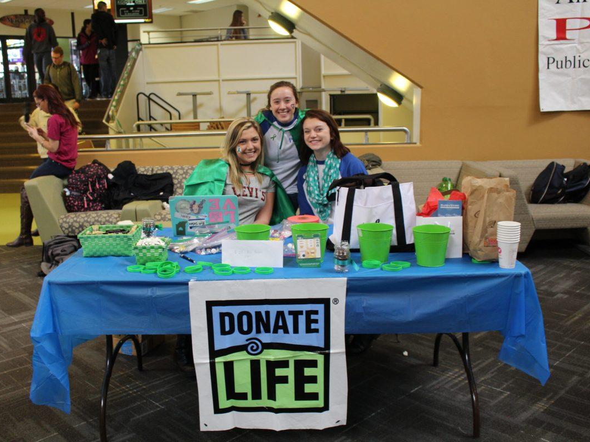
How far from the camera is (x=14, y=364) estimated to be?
3.02 meters

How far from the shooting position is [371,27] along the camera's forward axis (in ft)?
17.3

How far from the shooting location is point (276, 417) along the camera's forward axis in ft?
7.23

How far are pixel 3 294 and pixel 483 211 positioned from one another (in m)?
3.44

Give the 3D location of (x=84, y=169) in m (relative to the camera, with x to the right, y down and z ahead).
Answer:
(-1.84, -0.45, 5.16)

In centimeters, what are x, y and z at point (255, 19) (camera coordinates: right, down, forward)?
(-111, -562, 1648)

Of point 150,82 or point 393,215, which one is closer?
point 393,215

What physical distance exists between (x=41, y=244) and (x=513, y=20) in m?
4.81

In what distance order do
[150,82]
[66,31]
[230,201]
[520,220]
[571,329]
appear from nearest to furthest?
1. [230,201]
2. [571,329]
3. [520,220]
4. [150,82]
5. [66,31]

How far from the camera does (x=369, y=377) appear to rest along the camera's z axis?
281cm

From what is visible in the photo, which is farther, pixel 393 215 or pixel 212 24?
pixel 212 24

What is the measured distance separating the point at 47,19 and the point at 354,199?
11.7 meters

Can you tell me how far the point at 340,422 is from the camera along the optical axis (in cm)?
221

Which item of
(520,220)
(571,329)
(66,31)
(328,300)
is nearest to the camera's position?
(328,300)

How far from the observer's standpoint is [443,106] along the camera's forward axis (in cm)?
546

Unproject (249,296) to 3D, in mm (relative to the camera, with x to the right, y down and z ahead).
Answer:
(-158, 265, 2064)

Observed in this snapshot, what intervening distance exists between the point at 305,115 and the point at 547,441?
1.81 m

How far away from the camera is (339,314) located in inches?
81.5

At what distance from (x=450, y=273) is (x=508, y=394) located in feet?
2.97

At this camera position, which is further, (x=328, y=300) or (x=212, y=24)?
(x=212, y=24)

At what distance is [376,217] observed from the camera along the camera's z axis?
2.27 meters

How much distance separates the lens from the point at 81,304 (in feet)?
6.88

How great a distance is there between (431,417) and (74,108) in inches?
279
